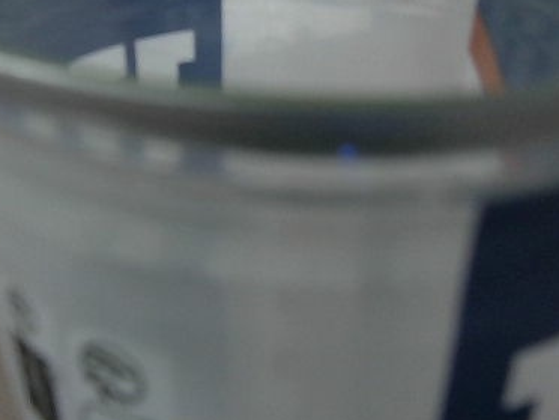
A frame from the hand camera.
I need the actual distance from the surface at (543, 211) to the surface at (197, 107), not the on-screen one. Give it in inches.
2.9 inches
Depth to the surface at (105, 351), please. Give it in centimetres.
11.9 centimetres
